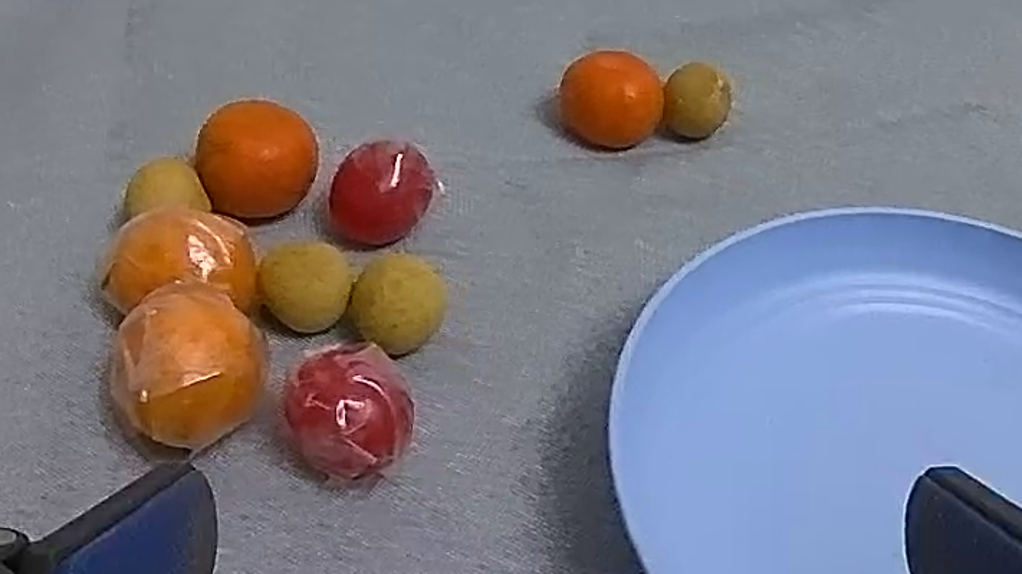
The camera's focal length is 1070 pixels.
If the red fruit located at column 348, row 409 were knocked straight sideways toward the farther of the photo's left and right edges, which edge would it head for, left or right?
right
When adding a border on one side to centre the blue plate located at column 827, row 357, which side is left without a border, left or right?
left
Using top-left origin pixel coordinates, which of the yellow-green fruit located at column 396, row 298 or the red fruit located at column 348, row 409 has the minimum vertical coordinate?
the yellow-green fruit
